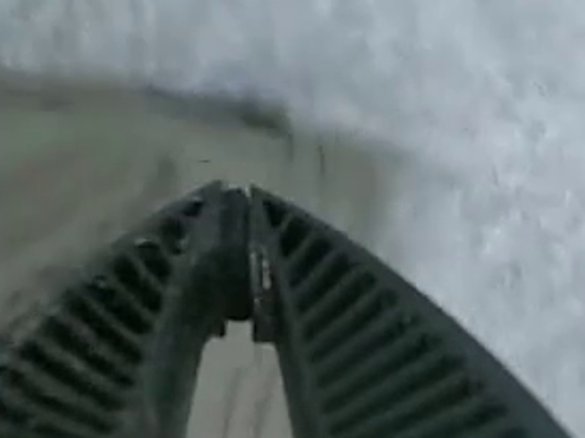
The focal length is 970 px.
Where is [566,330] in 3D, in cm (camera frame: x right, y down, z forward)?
(8.0, 3.2, 28.9)

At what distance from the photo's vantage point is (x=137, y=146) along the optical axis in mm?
213

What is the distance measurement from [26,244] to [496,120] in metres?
0.12

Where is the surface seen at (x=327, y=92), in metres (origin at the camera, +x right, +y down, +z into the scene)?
(0.008, -0.028, 0.217)

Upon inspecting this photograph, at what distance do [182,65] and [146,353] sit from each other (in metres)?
0.11

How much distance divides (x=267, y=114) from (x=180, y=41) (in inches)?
1.08

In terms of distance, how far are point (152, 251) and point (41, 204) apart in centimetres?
10.0

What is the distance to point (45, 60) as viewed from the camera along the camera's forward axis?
19.8 centimetres

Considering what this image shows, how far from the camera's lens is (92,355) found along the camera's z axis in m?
0.10

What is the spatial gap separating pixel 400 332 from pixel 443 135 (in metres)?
0.14

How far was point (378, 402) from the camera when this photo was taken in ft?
0.32

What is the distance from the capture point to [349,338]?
10.6 centimetres

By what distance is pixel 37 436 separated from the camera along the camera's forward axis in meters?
0.09

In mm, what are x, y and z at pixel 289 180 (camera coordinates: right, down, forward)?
(-1, -9, 228)

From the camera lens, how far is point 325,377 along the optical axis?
10.2cm

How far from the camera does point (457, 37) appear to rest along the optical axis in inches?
8.84

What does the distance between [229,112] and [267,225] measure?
0.09 m

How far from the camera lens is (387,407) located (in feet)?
0.32
